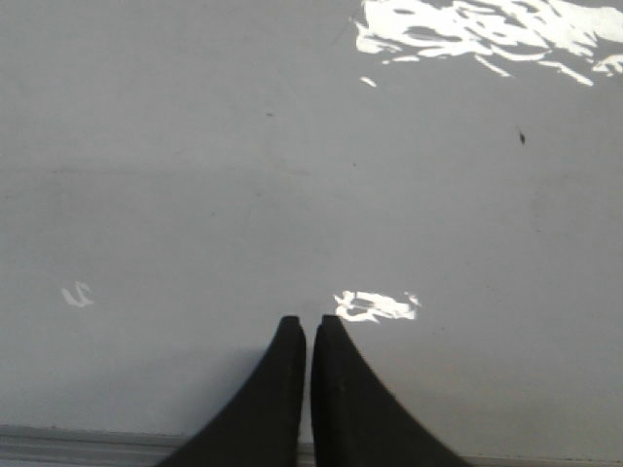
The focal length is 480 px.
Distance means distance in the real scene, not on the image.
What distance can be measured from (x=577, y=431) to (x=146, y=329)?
0.13m

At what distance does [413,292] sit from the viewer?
149 millimetres

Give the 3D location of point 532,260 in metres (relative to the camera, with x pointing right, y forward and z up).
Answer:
(0.068, 0.150, -0.014)

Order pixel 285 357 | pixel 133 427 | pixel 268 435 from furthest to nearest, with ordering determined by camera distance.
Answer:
pixel 133 427, pixel 285 357, pixel 268 435

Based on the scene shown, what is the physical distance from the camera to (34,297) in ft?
0.48

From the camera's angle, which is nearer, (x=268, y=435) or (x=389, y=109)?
(x=268, y=435)

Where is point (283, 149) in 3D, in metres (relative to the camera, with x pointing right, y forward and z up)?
(-0.009, 0.154, 0.021)

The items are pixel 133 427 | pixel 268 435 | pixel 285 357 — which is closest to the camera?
pixel 268 435

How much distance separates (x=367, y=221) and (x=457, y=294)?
0.04 metres

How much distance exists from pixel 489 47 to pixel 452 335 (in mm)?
94

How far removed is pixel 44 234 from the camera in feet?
0.49

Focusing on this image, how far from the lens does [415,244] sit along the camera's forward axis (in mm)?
150

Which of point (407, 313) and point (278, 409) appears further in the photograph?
point (407, 313)

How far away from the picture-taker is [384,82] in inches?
6.20

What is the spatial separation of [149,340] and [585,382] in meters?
0.13

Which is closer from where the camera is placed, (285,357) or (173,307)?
(285,357)

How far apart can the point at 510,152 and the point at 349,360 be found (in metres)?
0.10

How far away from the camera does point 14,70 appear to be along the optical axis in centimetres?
15.6

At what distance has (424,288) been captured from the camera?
0.15 metres

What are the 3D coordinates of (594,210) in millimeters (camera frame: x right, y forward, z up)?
(88, 151, 1)

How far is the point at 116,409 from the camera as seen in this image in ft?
0.46

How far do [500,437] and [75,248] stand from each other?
0.14 metres

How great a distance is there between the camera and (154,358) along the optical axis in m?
0.14
